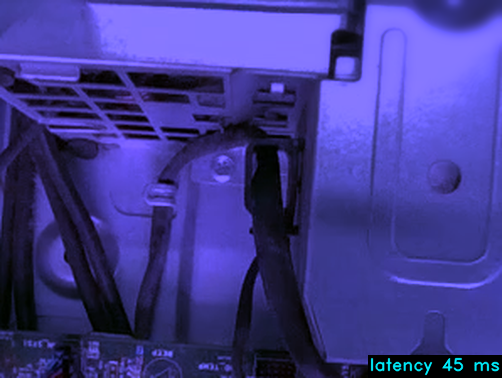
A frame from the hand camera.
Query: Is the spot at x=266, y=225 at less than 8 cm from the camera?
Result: No
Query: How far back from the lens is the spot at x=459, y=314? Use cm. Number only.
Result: 12.3
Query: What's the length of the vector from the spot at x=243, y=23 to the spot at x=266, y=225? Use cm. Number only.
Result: 3.9
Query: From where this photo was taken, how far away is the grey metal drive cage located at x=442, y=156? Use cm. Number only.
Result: 12.6
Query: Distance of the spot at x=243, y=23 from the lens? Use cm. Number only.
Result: 13.0
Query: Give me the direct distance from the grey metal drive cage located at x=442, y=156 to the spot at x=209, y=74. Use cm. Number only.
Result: 4.7
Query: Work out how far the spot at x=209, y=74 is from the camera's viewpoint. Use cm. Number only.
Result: 13.4
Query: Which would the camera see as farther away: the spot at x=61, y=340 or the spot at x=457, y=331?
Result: spot at x=61, y=340
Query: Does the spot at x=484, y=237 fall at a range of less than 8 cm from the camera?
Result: No
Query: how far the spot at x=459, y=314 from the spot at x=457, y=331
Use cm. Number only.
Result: 0.3
